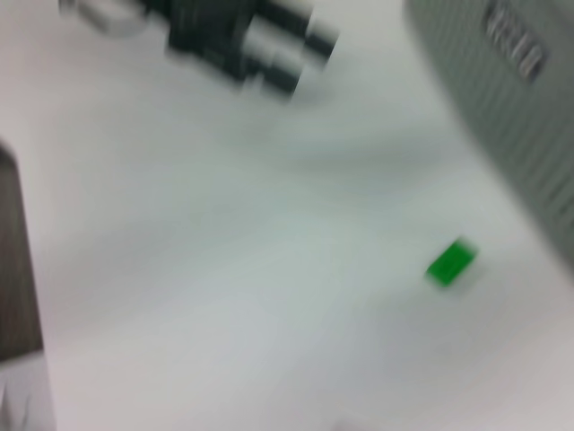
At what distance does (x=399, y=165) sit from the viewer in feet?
1.239

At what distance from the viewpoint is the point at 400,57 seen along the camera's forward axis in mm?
426

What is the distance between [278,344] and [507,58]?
0.215 meters

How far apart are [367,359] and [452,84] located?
0.209 metres

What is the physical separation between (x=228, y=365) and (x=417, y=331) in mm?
113

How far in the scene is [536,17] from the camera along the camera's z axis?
283 mm

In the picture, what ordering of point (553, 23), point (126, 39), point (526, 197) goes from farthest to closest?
point (126, 39) > point (526, 197) > point (553, 23)

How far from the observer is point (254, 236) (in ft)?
1.164

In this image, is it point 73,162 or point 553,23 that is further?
point 73,162

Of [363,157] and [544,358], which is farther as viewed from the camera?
[363,157]

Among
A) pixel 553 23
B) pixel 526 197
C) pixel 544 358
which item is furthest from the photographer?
pixel 526 197

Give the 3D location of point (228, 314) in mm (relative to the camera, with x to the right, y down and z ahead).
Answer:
(-39, 60, 331)

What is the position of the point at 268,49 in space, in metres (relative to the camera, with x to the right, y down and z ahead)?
(-0.019, -0.133, 0.435)

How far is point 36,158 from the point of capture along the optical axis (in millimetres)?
389

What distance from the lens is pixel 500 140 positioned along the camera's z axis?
36.1cm

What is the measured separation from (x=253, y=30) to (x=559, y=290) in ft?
0.972

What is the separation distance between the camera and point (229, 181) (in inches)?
14.79

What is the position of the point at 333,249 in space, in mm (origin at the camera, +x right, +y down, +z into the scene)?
(26, 21, 349)

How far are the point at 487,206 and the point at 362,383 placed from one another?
0.473 feet

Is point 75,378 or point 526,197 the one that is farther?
point 526,197

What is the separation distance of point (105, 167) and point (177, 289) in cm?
10.9

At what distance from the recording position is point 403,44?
0.433 meters

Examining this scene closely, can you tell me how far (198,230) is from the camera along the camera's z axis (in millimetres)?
358
